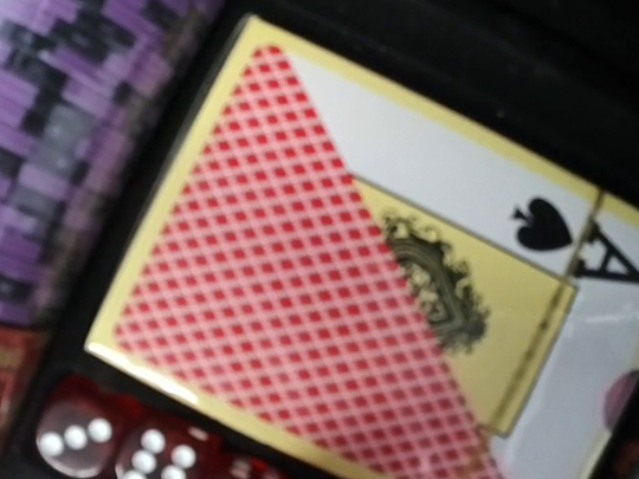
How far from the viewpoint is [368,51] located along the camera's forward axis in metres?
0.100

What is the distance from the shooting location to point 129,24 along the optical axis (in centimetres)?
8.6

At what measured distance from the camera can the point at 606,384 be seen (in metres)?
0.099

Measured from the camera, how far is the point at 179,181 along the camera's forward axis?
0.098 m

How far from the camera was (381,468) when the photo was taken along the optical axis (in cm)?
9.8

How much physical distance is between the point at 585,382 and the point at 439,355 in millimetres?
27

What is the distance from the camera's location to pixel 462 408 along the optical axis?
0.098 metres

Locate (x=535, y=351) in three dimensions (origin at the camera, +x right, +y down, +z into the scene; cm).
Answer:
(3.7, 1.9, 9.9)

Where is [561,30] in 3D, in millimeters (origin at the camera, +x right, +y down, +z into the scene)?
(39, -34, 90)

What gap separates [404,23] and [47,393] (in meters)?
0.089

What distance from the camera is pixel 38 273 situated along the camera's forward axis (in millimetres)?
88

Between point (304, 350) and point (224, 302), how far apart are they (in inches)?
0.60

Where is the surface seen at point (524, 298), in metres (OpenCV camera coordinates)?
(0.035, 0.010, 0.099)

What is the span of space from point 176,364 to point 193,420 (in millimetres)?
12

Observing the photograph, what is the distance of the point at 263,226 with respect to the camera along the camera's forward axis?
0.323 ft

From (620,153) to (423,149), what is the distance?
35mm

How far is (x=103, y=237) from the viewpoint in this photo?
0.099 meters
